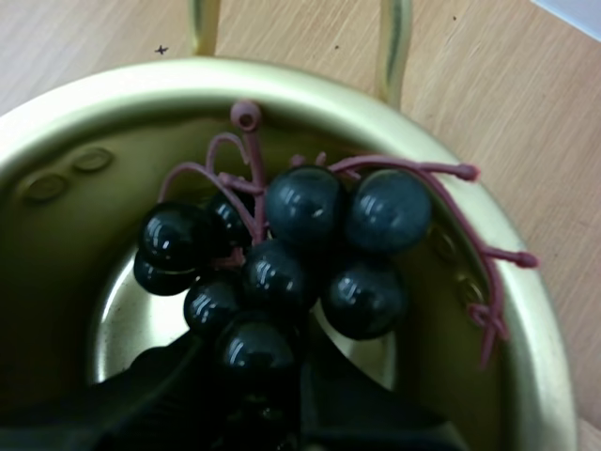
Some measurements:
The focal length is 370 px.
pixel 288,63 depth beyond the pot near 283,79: 8 centimetres
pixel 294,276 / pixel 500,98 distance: 13 centimetres
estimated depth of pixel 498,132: 16 centimetres
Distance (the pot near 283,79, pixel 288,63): 9 centimetres
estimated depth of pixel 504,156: 16 centimetres
